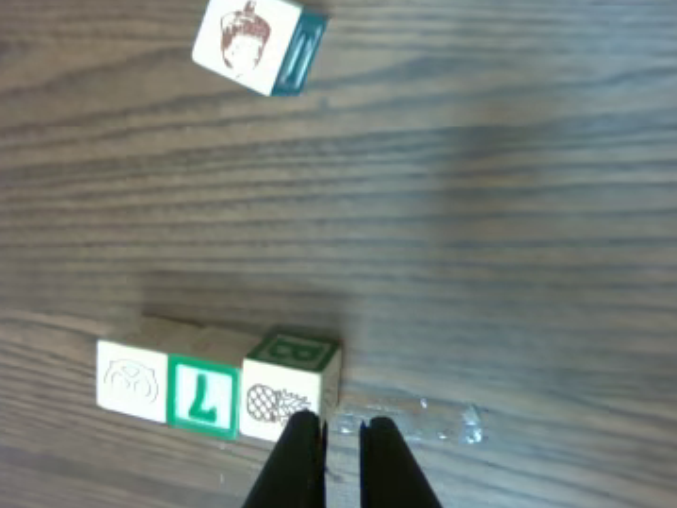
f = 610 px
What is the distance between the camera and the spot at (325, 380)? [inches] 9.0 inches
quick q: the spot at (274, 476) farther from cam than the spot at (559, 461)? no
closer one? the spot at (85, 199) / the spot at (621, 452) the spot at (621, 452)
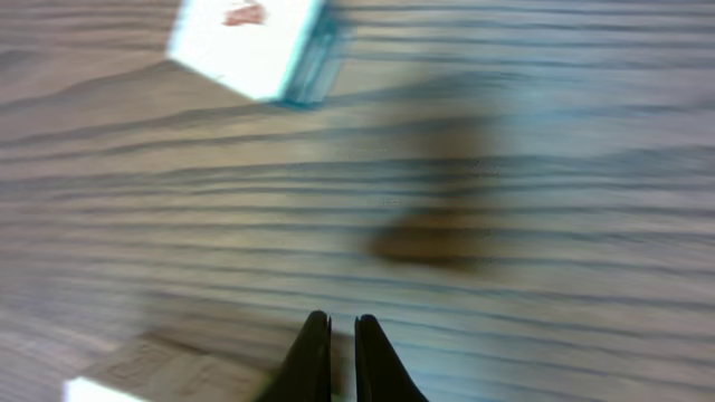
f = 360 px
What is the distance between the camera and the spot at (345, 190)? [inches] 4.8 inches
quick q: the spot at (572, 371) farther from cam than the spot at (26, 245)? no
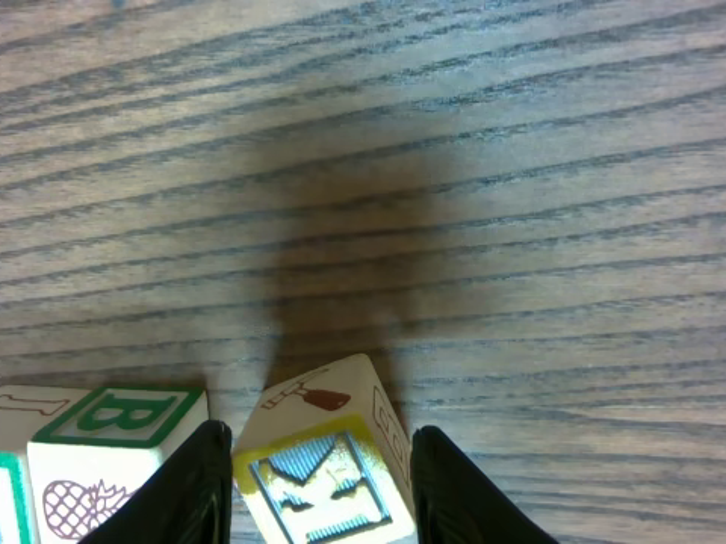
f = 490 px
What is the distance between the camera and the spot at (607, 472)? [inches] 5.0 inches
